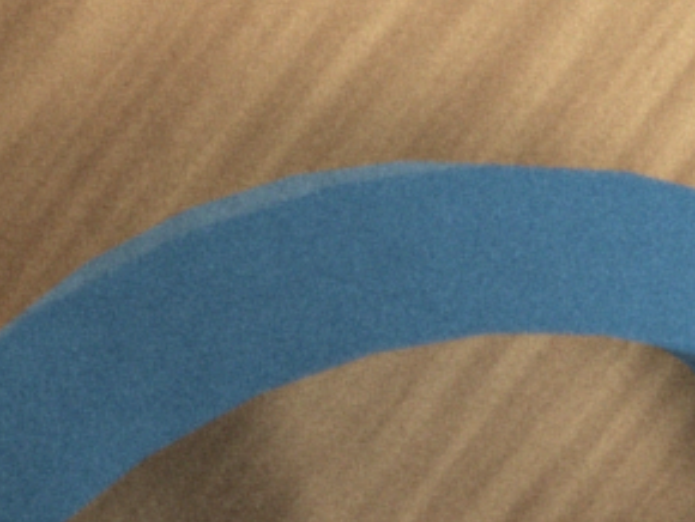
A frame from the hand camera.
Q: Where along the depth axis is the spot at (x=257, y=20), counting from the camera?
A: Looks like 7.5 cm.
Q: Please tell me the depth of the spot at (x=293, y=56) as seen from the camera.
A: 7.6 cm, roughly.
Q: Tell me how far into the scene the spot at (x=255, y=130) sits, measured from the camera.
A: It's about 7.6 cm away.
